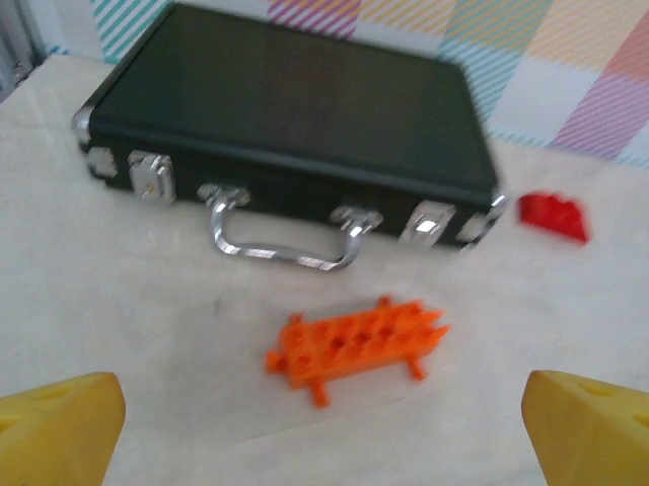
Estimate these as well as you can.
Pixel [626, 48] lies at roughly 38.5 centimeters from the camera.
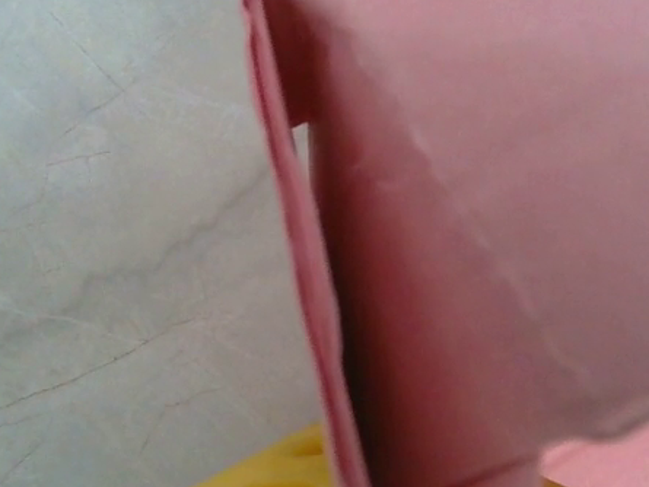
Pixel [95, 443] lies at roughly 12.1 centimeters from the camera.
